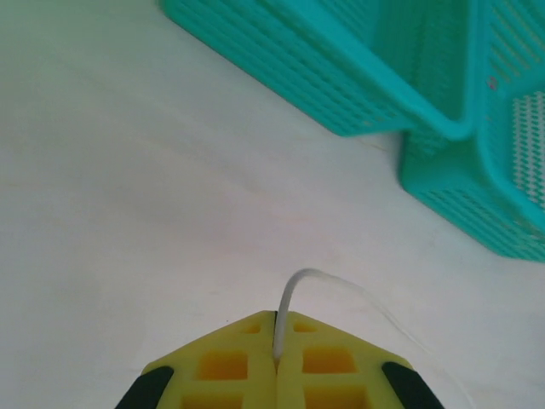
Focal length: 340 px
Comparing the spot at pixel (467, 213) and the spot at pixel (65, 79), the smaller distance from the camera belongs to the spot at pixel (65, 79).
As for the spot at pixel (68, 299) and the spot at pixel (315, 264), the farther away is the spot at pixel (315, 264).
The picture puts the spot at pixel (168, 328) at a depth of 20.2 cm.
Seen from the camera, the spot at pixel (434, 382) lies further off than the spot at pixel (116, 277) by about 11.0 cm.
The Euclidean distance from the spot at pixel (434, 382) to the spot at pixel (315, 264) measures 16.7 cm.
distance from the spot at pixel (68, 299) to the spot at pixel (65, 79) is roughly 13.3 cm
